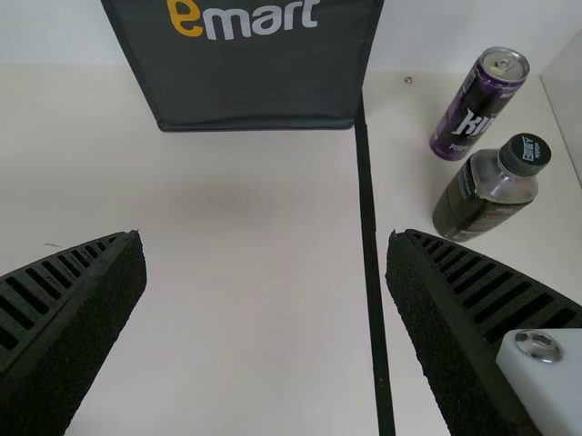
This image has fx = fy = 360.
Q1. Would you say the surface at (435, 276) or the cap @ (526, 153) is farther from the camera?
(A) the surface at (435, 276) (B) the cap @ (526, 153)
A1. B

